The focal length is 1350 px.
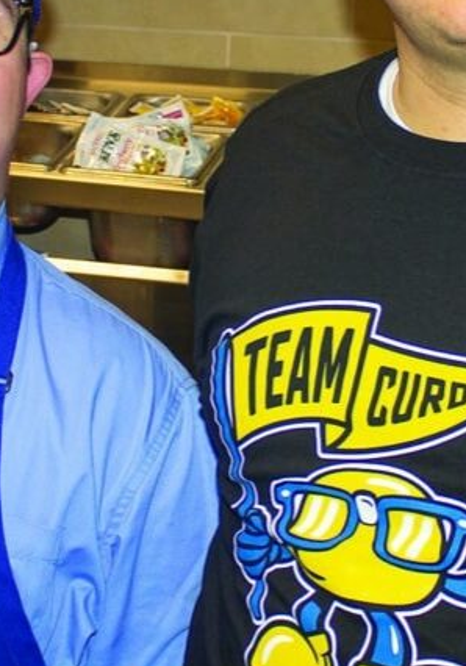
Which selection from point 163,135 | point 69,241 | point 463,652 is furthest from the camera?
point 69,241

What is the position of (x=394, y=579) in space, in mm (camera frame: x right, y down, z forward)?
(129, 196, 1099)

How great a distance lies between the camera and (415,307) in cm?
113

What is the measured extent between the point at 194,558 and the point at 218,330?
21 centimetres

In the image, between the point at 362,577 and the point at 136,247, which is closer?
the point at 362,577

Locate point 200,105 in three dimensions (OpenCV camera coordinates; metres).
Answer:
(-0.06, -0.45, 2.64)

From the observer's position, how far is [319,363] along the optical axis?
1152 mm

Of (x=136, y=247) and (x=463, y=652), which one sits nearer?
(x=463, y=652)

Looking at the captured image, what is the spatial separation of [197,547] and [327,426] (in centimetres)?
20

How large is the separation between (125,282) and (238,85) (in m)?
0.56

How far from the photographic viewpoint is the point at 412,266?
1139 millimetres

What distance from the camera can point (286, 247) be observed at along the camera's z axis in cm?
122

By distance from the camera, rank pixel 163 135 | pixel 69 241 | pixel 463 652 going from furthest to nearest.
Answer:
pixel 69 241 > pixel 163 135 > pixel 463 652

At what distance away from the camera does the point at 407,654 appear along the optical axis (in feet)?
3.59

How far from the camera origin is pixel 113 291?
2440mm

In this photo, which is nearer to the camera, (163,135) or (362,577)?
(362,577)

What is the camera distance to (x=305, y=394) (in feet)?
3.80

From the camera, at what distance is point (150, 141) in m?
2.31

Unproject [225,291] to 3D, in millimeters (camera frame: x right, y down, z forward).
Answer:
(-7, -39, 1261)

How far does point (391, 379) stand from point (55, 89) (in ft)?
5.88

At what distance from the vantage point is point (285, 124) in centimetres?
135

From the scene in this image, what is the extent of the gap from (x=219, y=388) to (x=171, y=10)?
167 centimetres

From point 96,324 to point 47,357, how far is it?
2.3 inches
